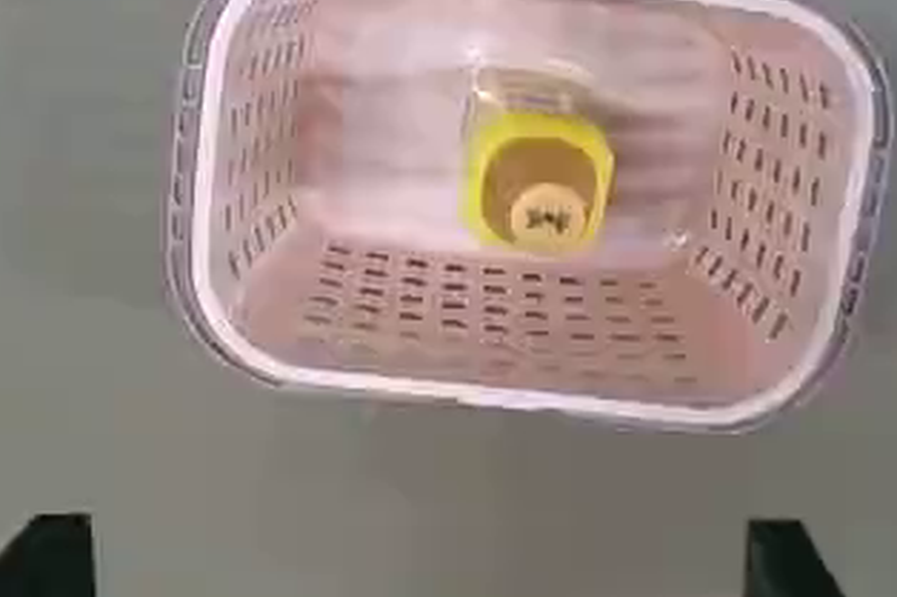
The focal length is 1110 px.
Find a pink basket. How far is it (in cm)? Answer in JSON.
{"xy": [269, 304], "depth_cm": 52.6}
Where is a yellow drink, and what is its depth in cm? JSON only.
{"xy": [535, 181], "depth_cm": 45.9}
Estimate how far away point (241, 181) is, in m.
0.514
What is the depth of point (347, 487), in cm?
68.6
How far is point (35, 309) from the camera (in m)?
0.654
